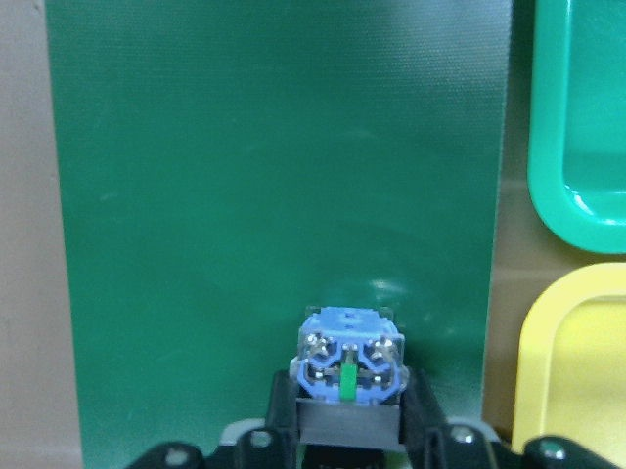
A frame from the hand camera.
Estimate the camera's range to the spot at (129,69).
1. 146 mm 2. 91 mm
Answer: 1
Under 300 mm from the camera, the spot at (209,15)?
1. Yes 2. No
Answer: 1
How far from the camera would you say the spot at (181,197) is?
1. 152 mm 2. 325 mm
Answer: 1
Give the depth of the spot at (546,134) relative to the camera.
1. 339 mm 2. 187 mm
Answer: 2
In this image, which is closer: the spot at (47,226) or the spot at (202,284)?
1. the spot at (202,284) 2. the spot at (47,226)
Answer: 1
